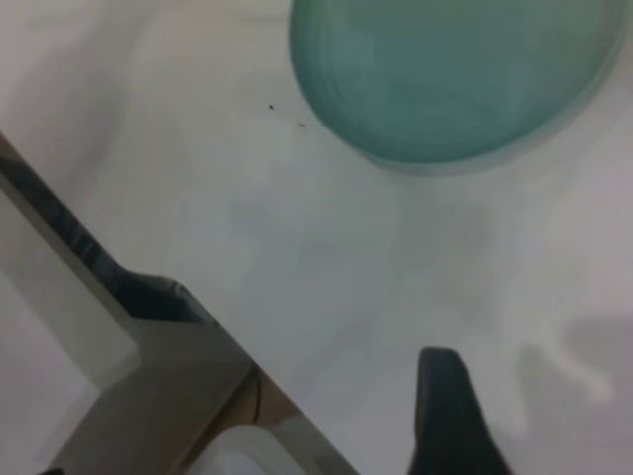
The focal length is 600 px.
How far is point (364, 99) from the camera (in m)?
0.39
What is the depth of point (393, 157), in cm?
36.0
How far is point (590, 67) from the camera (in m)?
0.34
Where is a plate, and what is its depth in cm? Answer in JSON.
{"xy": [455, 80], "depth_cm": 36.8}
